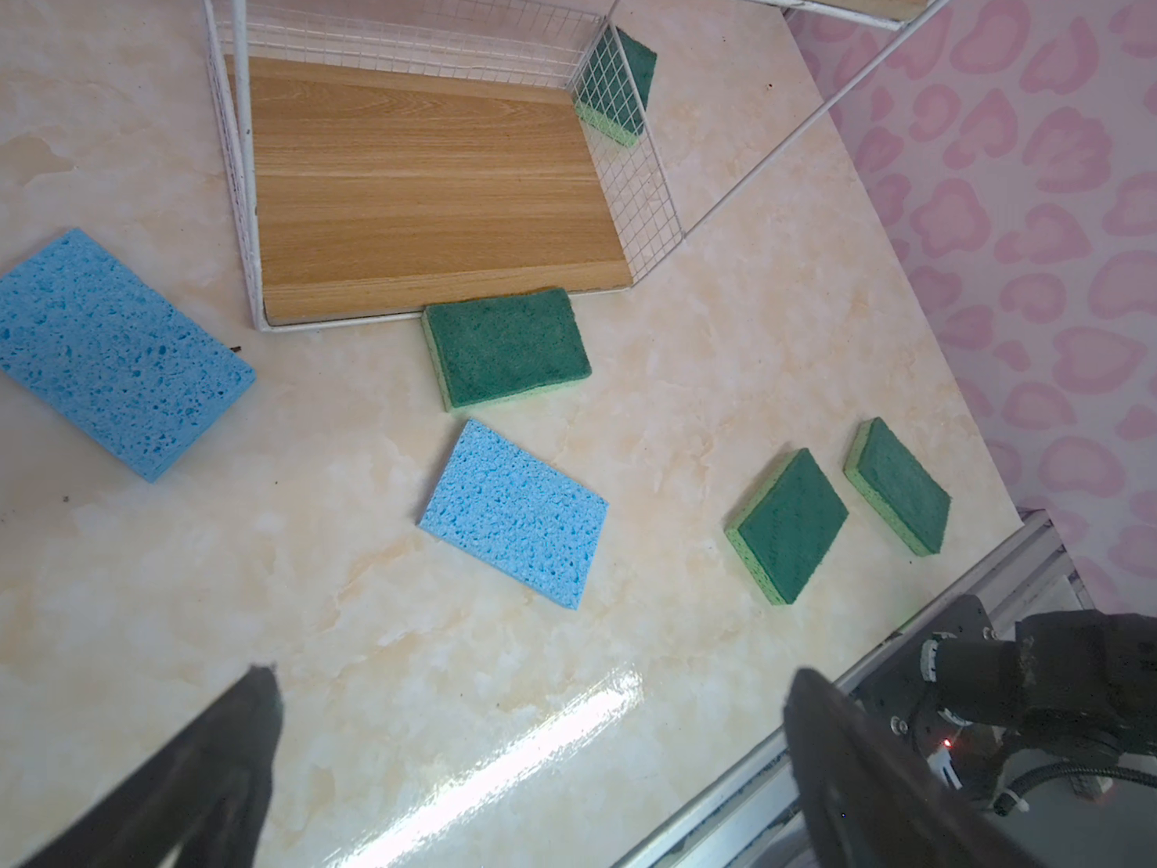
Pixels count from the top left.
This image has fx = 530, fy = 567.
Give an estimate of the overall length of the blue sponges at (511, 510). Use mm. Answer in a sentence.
The longest side of the blue sponges at (511, 510) is approximately 119 mm.
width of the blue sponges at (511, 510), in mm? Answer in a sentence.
From the image, the width of the blue sponges at (511, 510) is estimated at 75 mm.
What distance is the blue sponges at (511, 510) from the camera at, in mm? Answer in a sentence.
The depth of the blue sponges at (511, 510) is 351 mm.
